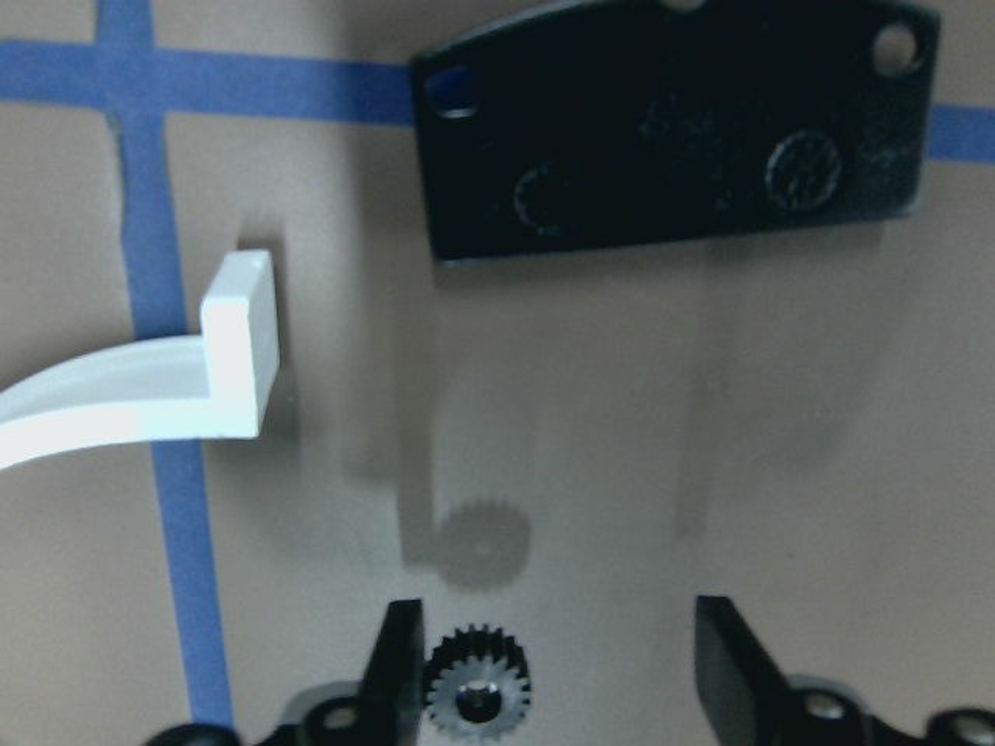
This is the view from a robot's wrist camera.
Question: In the wrist cam view, is the white arc strip at (154, 383) up or down from where the gripper points, and by how much (centimeters)?
Answer: up 6.0

Question: The black plate at (670, 132) sits on which side of the fingers, left or right?
Answer: right

Question: how far from the bearing gear at (478, 697) are the gripper tips right now
Measure in centimeters. Digits only.
Answer: 2.2

Question: which way in the cam pic up or down so the jaws face the black plate at (670, 132)
Answer: up

Question: To get my fingers lined up with the white arc strip at (154, 383), which way and how far do I move sideways (centimeters)?
Answer: left 7.1

